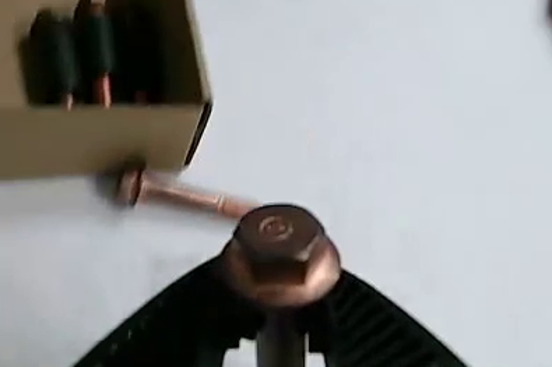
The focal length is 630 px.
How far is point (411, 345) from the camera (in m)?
0.10
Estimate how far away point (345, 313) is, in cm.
11.1
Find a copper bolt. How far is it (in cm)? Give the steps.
Location: (137, 183)
Opposite edges: (119, 185), (244, 200)
Size in the image = √((244 − 119)² + (200 − 185)²) = 126 px
Real size ≈ 6.1 cm
Distance = focal length × real size / size in the image = 630 × 6.1 / 126 = 30.5 cm
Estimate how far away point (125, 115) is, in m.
0.26
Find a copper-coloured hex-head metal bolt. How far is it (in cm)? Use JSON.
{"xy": [281, 258], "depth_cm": 11.5}
